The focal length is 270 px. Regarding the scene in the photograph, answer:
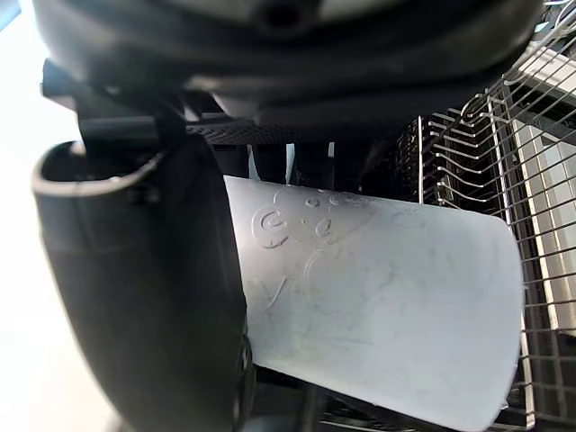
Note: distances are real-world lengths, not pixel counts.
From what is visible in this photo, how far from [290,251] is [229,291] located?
29 mm

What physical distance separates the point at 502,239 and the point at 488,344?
32 millimetres

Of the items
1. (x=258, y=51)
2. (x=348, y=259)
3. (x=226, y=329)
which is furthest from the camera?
(x=348, y=259)

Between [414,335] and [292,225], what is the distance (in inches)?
1.97

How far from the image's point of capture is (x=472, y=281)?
80 mm

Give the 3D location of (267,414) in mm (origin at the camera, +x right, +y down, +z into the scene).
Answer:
(-7, 61, 84)

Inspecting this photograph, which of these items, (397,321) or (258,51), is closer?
(258,51)

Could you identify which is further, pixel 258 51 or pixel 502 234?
pixel 502 234

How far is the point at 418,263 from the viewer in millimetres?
84

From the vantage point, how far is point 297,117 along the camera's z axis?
6.3cm

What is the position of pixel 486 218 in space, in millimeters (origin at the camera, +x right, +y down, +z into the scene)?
(64, 0, 88)

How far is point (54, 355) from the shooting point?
0.158 m

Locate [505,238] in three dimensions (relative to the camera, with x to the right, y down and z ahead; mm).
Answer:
(67, 6, 85)

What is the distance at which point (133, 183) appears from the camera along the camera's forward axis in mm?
46

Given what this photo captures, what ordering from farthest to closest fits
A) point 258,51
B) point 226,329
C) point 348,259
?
point 348,259, point 226,329, point 258,51

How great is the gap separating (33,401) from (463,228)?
23.1cm

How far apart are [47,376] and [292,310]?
167 mm

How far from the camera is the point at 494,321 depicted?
7.6cm

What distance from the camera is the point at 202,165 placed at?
61mm

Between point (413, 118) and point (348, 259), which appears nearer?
point (413, 118)

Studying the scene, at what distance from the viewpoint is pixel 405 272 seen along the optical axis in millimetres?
83

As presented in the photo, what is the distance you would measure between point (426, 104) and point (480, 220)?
50mm

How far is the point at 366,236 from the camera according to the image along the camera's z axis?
0.298 feet
